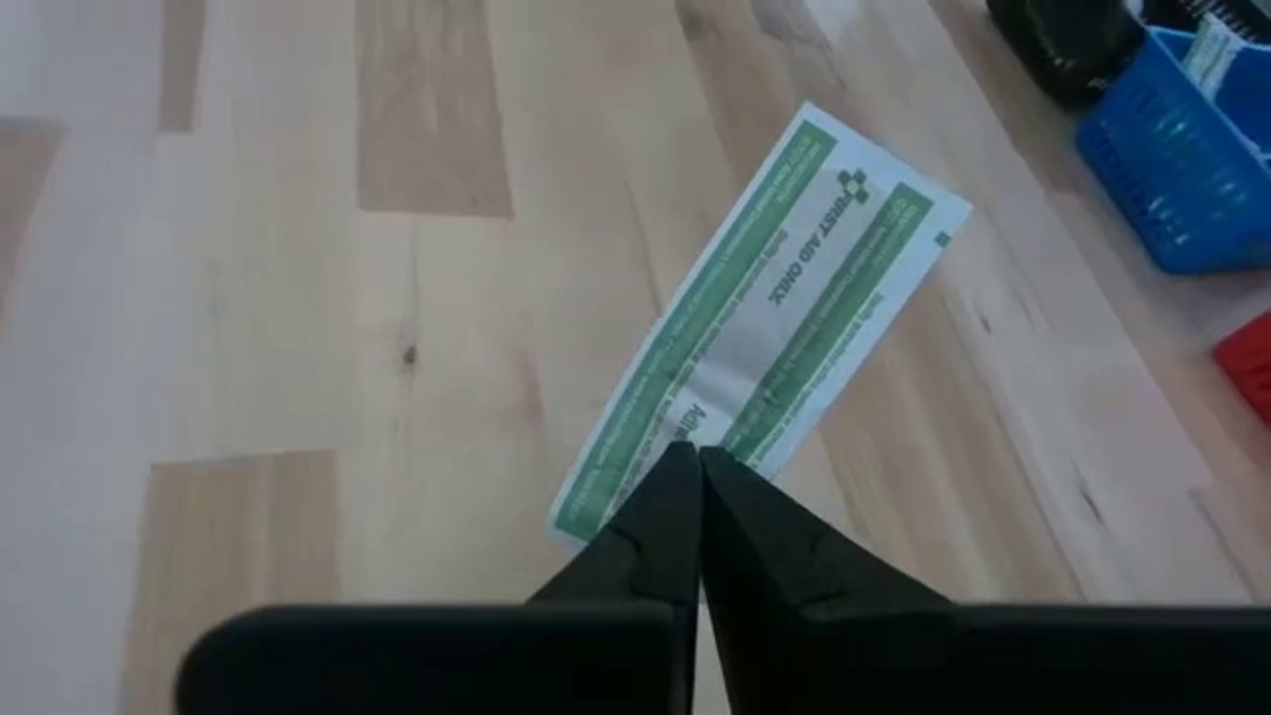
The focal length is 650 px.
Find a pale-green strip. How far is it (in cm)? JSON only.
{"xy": [696, 314], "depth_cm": 11.8}
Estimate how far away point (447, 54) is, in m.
0.236
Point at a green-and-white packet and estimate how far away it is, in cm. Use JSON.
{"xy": [831, 237], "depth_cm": 11.0}
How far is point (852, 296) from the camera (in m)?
0.109
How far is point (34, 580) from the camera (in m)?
0.130
